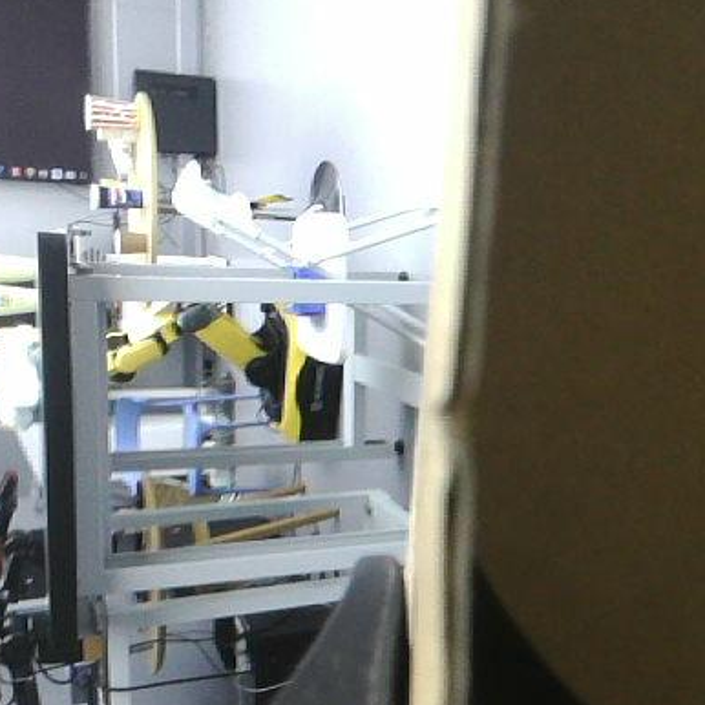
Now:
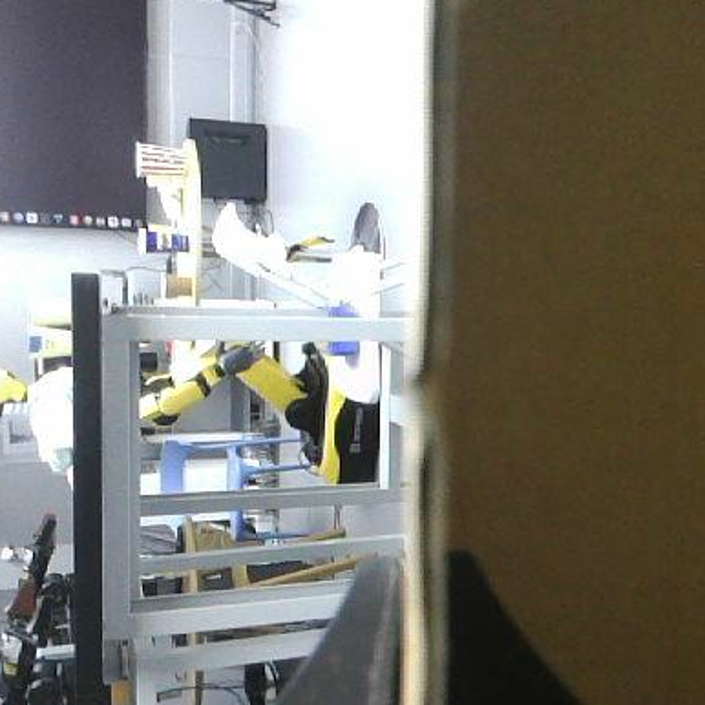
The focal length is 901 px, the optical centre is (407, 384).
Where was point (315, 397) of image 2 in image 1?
[274, 355]
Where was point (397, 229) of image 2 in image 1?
[359, 188]
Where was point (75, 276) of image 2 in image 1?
[42, 236]
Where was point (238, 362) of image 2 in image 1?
[196, 320]
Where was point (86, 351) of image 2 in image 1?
[54, 312]
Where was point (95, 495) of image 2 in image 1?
[67, 455]
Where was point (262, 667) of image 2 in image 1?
[231, 620]
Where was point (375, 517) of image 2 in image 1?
[335, 474]
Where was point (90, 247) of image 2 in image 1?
[33, 200]
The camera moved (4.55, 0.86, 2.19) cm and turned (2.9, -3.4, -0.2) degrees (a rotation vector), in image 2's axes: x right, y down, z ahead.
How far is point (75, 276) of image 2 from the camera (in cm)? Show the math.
In image 1: (42, 236)
Lens distortion: small
Corrected for the turn = (42, 236) rotated by (-2.9, 3.4, 0.2) degrees = (106, 284)
Shift in x = 106 - 75 = 31 px
Pixels from centre = 106 - 407 = -301 px
Depth = (focal length × move right - pixels from centre × move ahead) / shift = (901 × 4.55 - (-301) × 2.19) / 31 = (4099.55 - (-659.19)) / 31 = 4758.74 / 31 = 153.5 cm
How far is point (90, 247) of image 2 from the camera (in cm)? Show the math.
In image 1: (33, 200)
Lens distortion: small
Corrected for the turn = (33, 200) rotated by (-2.9, 3.4, 0.2) degrees = (98, 249)
Shift in x = 98 - 90 = 8 px, too small to triangulate
Depth by eye ≈ 489.3 cm
